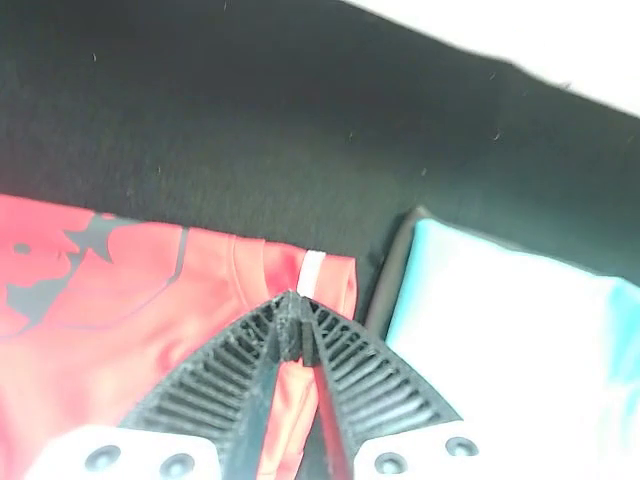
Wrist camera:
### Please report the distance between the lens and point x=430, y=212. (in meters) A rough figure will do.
0.30 m

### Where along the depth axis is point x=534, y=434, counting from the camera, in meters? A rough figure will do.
0.28 m

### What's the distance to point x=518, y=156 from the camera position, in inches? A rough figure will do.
13 in

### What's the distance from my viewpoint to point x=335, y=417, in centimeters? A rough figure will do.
9 cm

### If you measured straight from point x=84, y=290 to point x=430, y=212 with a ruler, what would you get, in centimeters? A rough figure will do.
22 cm

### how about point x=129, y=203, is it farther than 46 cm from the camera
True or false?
false

